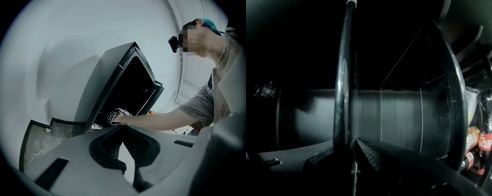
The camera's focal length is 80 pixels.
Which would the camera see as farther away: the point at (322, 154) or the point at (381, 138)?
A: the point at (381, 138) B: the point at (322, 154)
A
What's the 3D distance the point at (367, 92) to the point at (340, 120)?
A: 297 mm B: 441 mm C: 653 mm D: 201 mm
D
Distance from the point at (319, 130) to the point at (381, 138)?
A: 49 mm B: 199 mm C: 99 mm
B
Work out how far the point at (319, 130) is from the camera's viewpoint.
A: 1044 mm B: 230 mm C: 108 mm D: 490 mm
B
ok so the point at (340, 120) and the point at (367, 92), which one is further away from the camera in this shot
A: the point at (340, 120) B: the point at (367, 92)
B
